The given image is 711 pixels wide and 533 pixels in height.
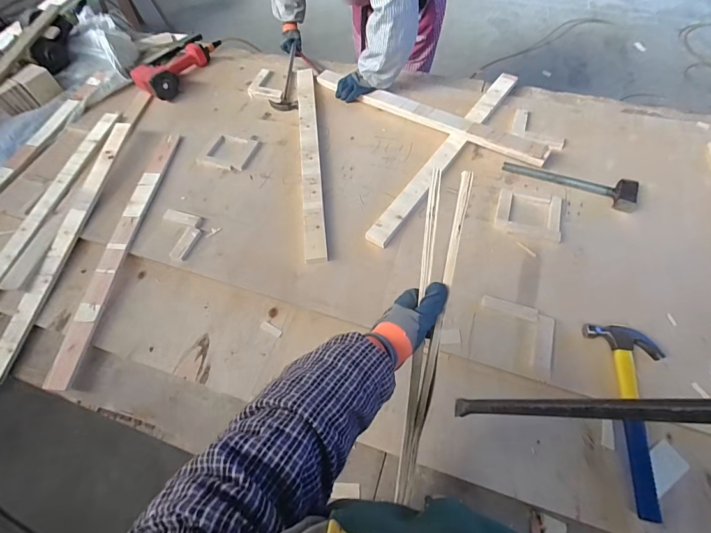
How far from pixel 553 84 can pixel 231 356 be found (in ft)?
7.864

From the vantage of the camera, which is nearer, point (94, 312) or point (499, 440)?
point (499, 440)

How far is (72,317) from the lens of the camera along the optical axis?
2.678 feet

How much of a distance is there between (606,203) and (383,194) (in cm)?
54.2

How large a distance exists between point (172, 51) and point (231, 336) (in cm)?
103.3

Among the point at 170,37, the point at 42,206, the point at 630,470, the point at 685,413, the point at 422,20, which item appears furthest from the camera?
the point at 170,37

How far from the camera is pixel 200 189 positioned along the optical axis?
38.23 inches

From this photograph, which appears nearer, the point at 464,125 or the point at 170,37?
the point at 464,125

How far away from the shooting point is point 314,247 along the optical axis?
2.814 ft

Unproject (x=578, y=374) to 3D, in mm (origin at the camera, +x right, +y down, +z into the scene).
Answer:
(423, 206, 686)

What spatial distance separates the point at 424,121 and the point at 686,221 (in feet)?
2.238

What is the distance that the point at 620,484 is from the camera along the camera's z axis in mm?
620

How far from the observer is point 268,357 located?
77.3cm

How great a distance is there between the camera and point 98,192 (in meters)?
0.937

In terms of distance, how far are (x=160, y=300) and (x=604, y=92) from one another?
261.4 cm

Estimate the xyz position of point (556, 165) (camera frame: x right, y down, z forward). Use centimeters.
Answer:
(53.9, -27.2, 97.7)

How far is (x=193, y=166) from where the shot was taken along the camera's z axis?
100.7 centimetres

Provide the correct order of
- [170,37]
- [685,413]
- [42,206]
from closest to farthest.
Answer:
1. [685,413]
2. [42,206]
3. [170,37]

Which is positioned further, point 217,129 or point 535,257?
point 217,129

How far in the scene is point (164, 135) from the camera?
3.455 ft

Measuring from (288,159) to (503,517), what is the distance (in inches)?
37.21

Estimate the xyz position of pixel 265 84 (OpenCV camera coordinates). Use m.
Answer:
(-0.296, -0.594, 1.179)

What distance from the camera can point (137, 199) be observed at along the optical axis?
0.940 m
